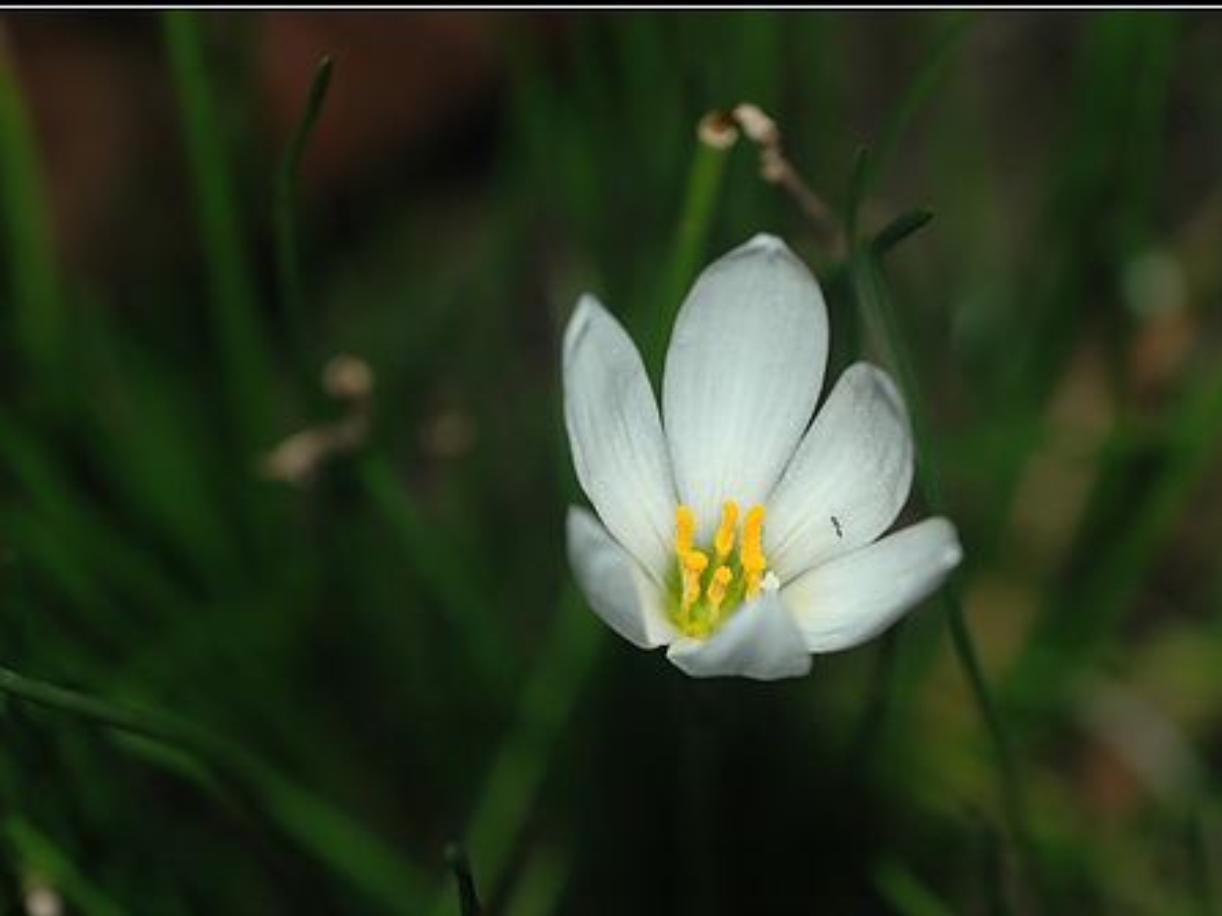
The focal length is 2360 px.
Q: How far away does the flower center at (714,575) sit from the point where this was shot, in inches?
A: 9.7 inches
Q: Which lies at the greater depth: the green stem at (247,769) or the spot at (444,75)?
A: The spot at (444,75)
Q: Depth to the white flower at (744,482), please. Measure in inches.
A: 9.8 inches
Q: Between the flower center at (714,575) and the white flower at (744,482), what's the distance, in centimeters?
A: 1.1 centimeters
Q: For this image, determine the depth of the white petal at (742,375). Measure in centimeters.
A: 24.3 centimeters
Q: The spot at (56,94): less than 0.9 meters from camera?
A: Yes
